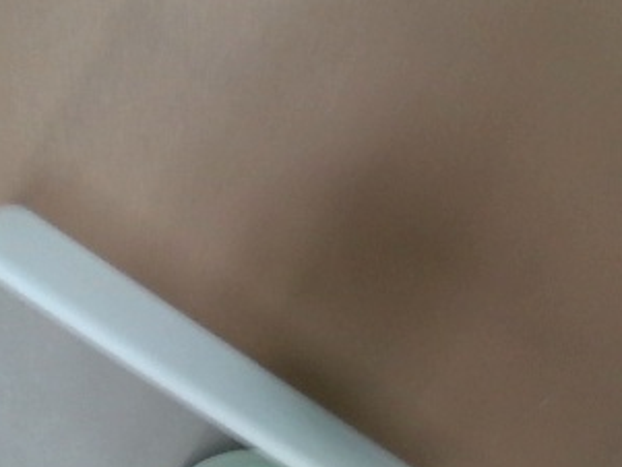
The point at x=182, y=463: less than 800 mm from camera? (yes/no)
Yes
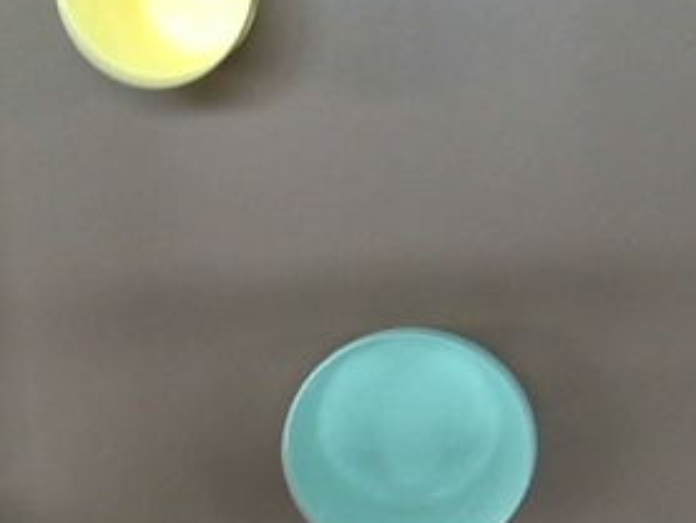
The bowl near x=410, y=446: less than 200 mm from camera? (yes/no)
No
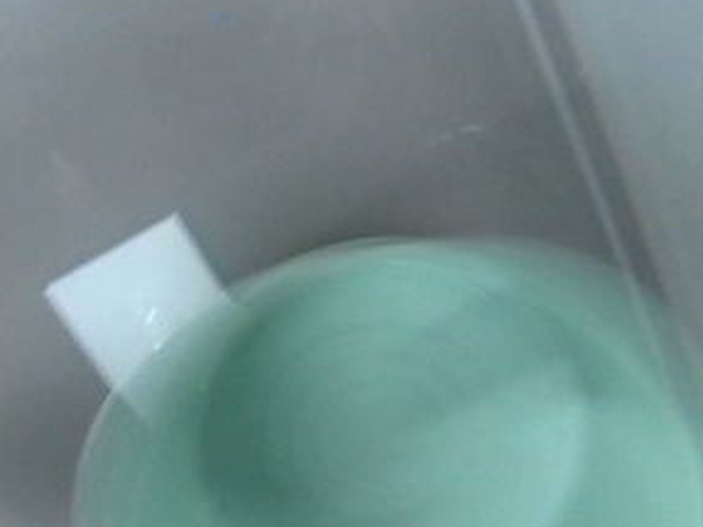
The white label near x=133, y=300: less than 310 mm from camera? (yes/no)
Yes
